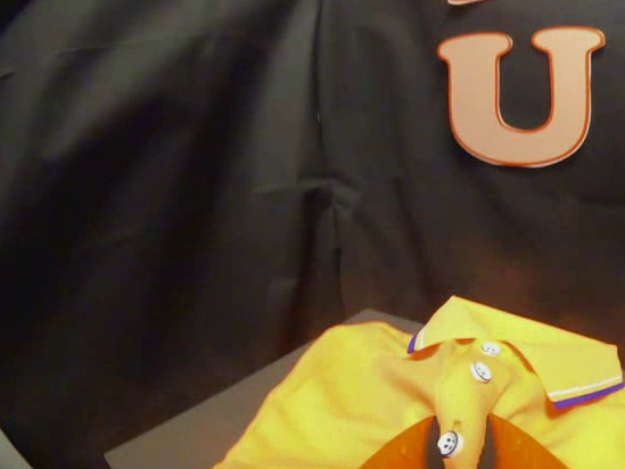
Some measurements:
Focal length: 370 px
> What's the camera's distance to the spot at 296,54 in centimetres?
75.7
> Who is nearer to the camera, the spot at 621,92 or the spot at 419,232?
spot at 621,92
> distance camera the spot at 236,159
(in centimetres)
72.2
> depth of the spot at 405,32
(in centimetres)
76.9
